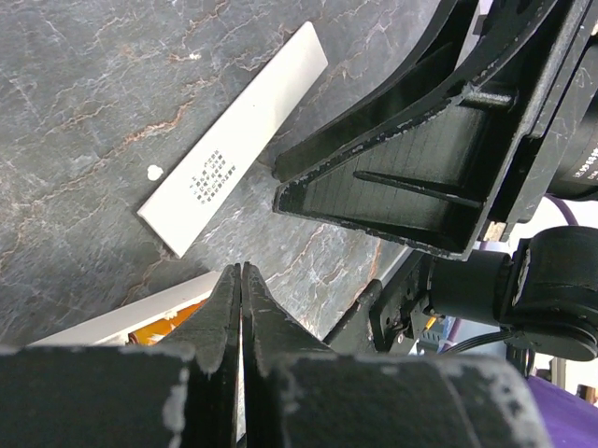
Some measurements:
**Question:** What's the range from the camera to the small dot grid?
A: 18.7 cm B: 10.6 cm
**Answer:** A

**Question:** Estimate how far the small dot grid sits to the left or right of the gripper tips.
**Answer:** 1.5 cm left

